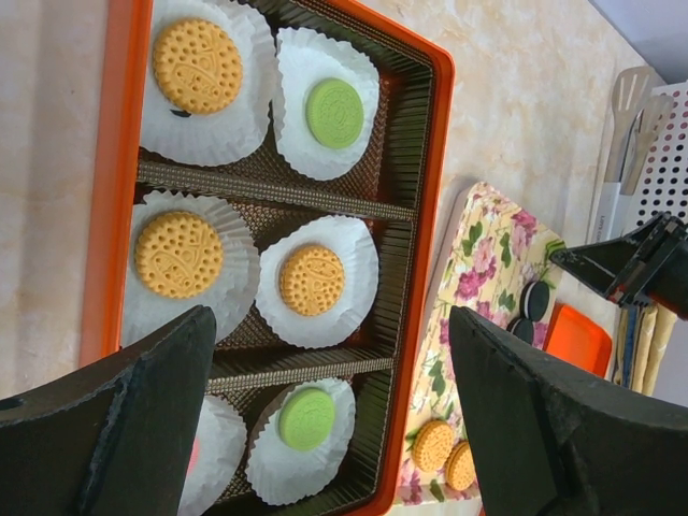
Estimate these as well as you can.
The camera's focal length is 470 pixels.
Distance of the white basket seen at 678,139 from the lens?
63.2 cm.

How far back from the lens is pixel 326,282?
31.8 cm.

How far away from the viewer does pixel 38,229 sit?
21.8 cm.

What is the depth separation between pixel 439,238 and pixel 530,333, the farther of the two?
10.1 cm.

